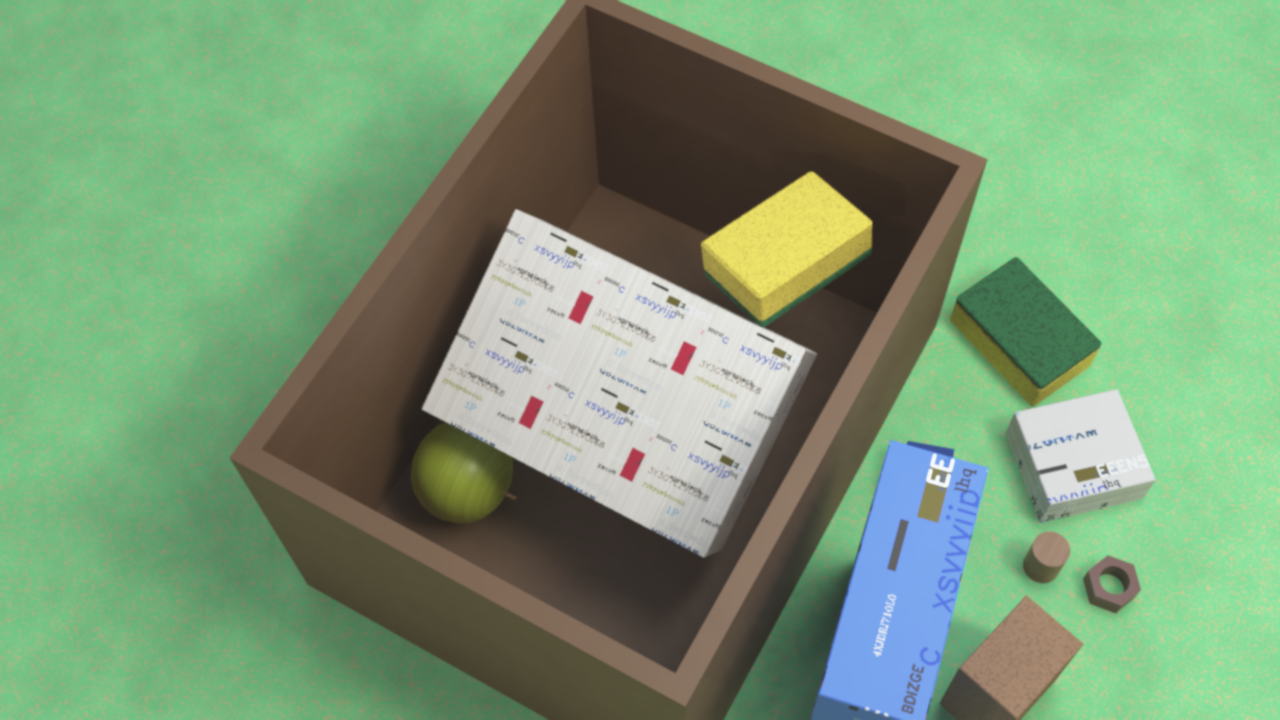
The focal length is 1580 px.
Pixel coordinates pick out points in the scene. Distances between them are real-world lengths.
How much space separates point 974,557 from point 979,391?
13.1cm

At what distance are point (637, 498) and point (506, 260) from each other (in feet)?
0.586

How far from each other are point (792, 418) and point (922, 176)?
221 mm

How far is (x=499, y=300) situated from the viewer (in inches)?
40.89

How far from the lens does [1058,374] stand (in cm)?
113.4

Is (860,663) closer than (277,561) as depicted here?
Yes

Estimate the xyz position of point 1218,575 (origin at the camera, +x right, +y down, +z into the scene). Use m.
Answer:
(0.402, 0.150, 1.099)

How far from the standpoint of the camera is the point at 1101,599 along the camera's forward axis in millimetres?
1077

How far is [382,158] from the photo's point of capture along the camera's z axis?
1274mm

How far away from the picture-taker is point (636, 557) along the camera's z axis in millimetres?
1110

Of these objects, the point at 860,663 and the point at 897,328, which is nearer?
the point at 860,663

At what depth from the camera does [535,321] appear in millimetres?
1032

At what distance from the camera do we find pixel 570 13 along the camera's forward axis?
1.059 metres

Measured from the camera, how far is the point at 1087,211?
123.8cm

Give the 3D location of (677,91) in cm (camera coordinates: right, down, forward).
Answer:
(2.6, -18.5, 109.1)

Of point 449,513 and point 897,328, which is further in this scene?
point 449,513

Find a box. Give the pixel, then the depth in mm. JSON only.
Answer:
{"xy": [618, 383], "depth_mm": 1018}

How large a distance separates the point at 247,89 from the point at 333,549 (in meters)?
0.498
